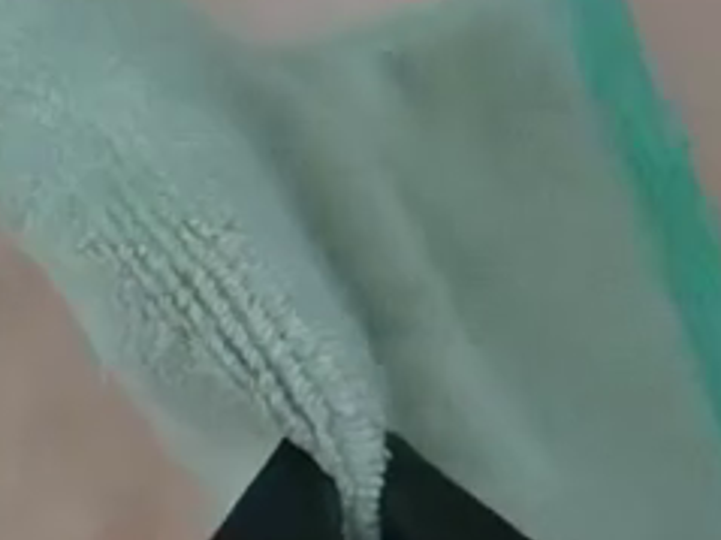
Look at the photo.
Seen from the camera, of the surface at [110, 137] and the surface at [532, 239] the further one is the surface at [532, 239].
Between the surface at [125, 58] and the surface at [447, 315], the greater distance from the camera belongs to the surface at [447, 315].
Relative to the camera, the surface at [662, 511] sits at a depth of 16.8cm.
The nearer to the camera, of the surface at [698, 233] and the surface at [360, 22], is the surface at [698, 233].
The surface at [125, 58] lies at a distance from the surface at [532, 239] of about 9.5cm.
